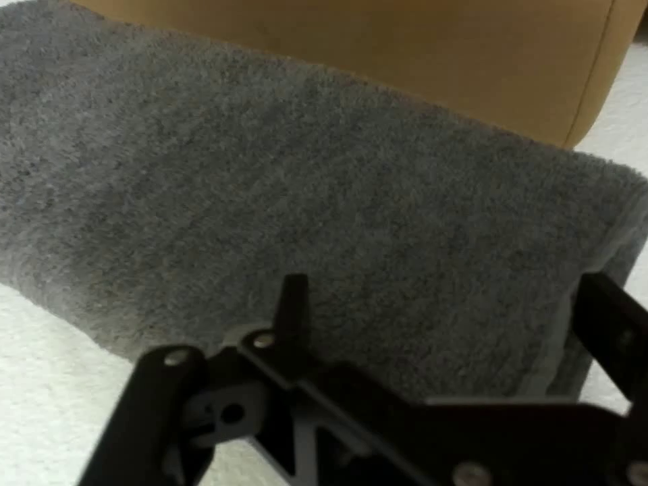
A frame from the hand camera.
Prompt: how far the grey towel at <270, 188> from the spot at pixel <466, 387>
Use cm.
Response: approx. 10.9 cm

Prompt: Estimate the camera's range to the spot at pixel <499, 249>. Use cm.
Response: approx. 16.5 cm

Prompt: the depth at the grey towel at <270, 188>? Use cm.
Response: approx. 20.1 cm

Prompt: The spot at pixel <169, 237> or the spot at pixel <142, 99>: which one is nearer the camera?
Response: the spot at pixel <169, 237>

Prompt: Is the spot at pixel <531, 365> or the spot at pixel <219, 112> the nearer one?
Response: the spot at pixel <531, 365>

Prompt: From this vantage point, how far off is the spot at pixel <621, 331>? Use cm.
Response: approx. 12.9 cm

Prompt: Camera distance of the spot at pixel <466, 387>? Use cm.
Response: approx. 13.7 cm

